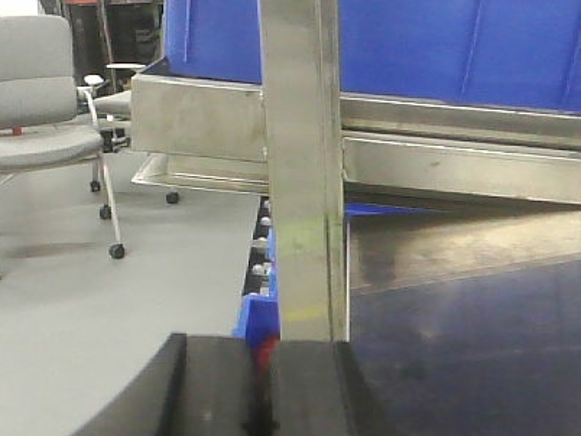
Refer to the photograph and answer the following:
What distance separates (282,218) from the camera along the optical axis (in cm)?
62.7

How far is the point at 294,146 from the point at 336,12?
11.4 centimetres

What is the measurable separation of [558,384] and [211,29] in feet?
1.674

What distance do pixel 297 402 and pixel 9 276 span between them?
2498mm

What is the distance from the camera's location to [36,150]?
2.292 metres

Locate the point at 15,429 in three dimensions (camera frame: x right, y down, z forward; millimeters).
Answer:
(-619, 477, 1580)

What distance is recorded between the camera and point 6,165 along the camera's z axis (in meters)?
2.263

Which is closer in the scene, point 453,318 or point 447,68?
point 453,318

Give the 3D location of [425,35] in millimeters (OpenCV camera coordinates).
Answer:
(135, -184, 735)

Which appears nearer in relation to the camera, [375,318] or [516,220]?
[375,318]

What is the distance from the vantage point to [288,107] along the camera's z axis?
59.7 centimetres

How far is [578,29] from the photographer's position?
72.8cm

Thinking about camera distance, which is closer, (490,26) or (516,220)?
(516,220)

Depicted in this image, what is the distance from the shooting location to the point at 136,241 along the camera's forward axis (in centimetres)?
263.3

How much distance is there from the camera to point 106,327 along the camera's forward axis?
6.604 ft

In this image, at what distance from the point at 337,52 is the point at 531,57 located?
0.825ft

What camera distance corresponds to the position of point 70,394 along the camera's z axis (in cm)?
169.8
